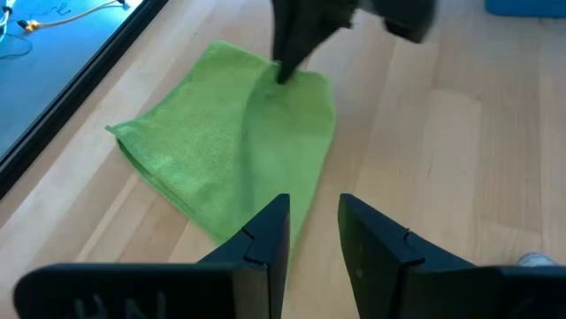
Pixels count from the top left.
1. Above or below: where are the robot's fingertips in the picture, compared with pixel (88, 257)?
Above.
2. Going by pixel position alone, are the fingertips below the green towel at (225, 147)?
Yes.
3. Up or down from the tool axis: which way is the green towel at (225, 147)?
Down.
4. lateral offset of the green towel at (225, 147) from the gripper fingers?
Left: 3.0in.
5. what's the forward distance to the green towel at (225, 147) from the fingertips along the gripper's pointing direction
7.8in.
